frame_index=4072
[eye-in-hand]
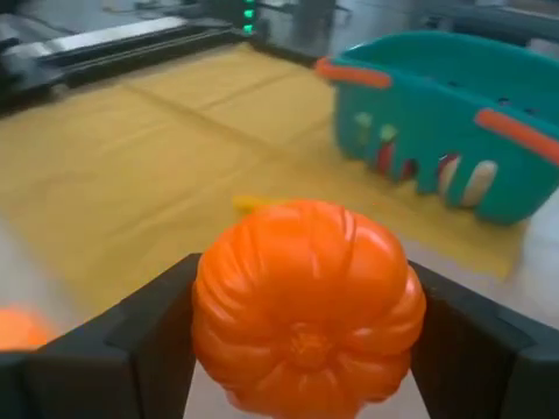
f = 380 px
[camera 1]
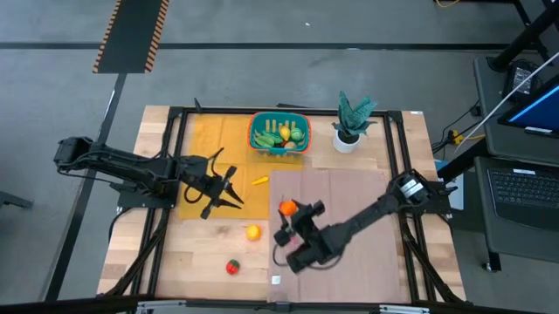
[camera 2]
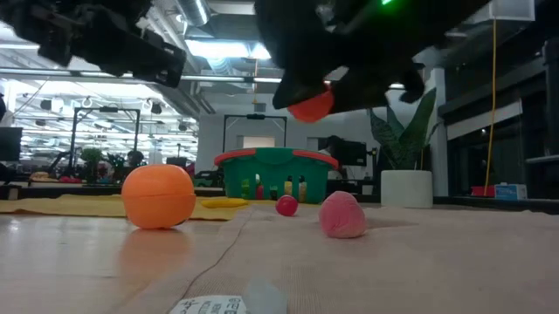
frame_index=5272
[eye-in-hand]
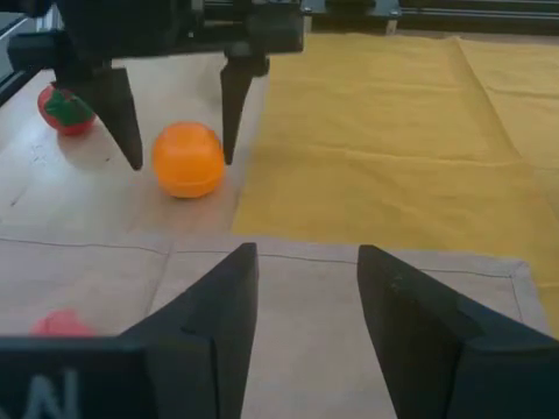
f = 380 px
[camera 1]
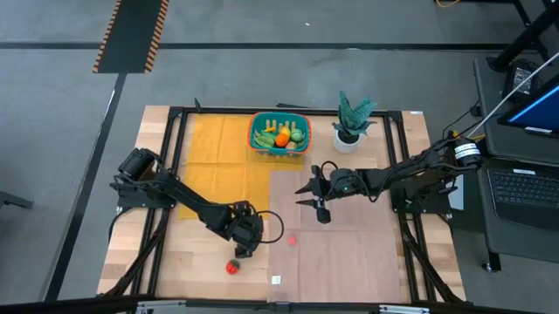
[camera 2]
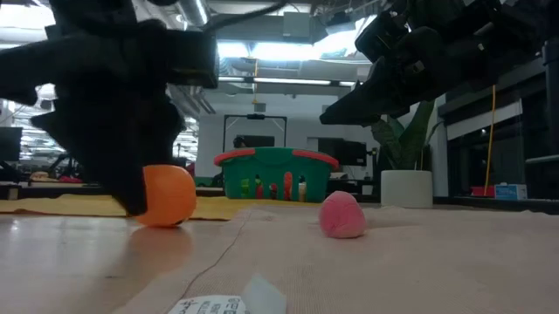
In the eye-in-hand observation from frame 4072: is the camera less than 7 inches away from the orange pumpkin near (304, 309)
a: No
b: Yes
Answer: b
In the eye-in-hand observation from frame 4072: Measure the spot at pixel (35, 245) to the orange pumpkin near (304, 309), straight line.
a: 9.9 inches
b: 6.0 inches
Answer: a
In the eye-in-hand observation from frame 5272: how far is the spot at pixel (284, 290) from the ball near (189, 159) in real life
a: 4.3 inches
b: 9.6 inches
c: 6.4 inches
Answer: a
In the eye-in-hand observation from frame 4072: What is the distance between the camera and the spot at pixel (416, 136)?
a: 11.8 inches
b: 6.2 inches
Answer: a
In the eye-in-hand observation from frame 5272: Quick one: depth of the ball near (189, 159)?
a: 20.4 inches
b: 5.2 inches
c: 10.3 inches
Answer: c
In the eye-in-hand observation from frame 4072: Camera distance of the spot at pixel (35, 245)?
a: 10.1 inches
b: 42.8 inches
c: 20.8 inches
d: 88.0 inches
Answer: a
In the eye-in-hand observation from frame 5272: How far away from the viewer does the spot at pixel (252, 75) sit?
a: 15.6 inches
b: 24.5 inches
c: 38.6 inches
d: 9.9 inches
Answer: d
